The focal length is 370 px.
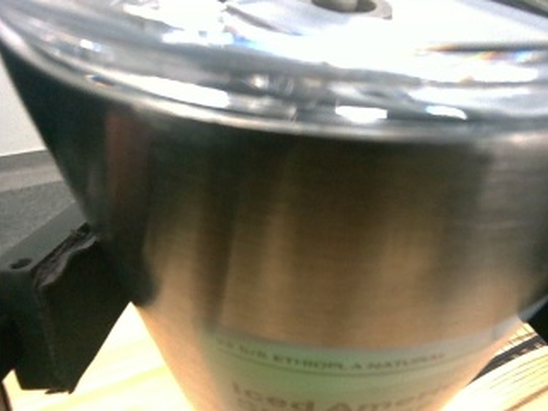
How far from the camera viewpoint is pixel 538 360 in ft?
1.082

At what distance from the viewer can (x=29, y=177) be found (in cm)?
156.9

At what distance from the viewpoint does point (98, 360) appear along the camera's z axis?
326 millimetres

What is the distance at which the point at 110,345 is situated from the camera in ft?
1.105

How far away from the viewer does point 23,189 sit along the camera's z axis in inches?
59.17

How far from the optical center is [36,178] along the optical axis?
5.110ft

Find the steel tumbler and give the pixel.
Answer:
(314, 238)
